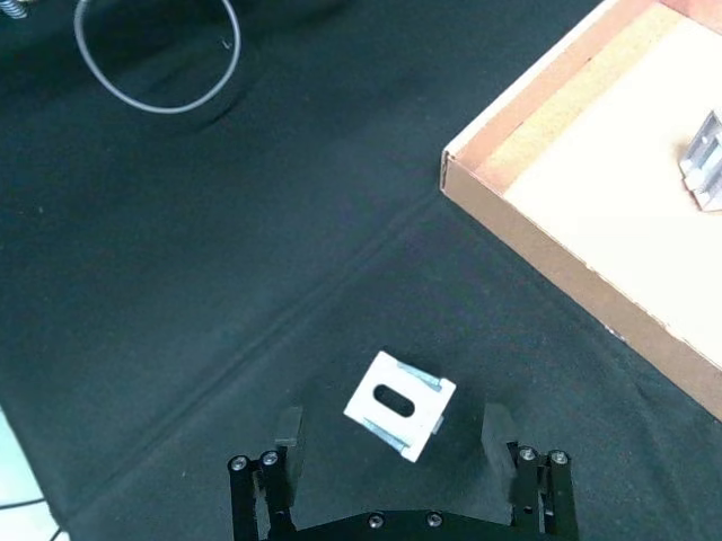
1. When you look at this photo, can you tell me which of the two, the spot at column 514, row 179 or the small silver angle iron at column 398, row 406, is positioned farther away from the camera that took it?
spot at column 514, row 179
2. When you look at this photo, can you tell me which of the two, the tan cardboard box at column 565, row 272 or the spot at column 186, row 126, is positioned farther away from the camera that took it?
spot at column 186, row 126
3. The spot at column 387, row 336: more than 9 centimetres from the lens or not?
yes
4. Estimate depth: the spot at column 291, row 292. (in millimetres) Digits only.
242
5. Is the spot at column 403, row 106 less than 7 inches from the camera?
no
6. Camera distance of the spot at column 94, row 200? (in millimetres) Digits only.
272
